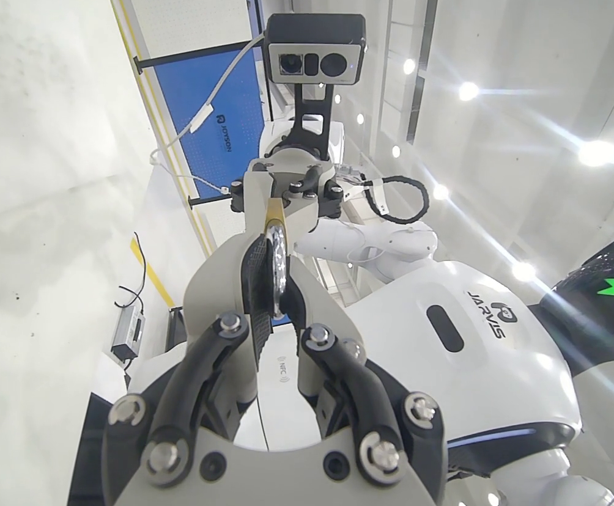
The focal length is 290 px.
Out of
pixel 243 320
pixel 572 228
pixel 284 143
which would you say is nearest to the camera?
pixel 243 320

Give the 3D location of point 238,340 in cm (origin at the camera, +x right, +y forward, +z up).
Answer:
(-2.0, 8.5, -2.6)

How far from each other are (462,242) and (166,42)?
177.45 inches

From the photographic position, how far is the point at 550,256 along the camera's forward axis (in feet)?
11.541

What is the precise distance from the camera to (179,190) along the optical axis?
3.254m

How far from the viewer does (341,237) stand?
0.630 meters

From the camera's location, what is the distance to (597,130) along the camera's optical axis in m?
2.813

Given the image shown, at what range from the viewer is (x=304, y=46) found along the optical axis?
0.193 metres

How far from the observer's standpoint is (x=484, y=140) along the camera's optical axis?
391.6 cm

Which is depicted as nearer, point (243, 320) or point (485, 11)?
point (243, 320)

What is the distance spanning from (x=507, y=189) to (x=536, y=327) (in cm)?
415.5

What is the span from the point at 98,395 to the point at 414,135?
543.9 cm

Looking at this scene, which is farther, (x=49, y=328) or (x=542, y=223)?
(x=542, y=223)

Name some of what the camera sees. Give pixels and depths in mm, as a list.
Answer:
- silver shackle (277,260): 114 mm

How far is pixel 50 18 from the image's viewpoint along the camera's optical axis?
0.262 metres

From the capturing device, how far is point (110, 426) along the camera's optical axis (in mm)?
64

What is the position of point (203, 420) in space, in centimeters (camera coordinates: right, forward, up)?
(-2.6, 7.1, -4.3)
